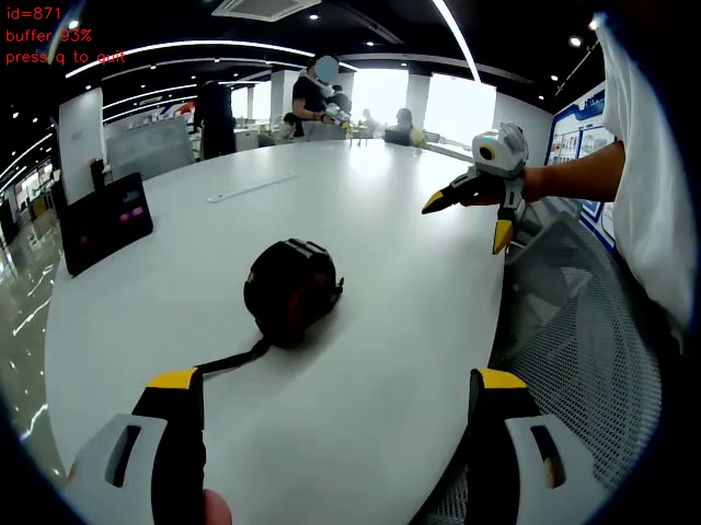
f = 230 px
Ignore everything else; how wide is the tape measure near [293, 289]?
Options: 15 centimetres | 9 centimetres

9 centimetres

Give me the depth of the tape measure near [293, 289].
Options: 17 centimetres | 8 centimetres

17 centimetres

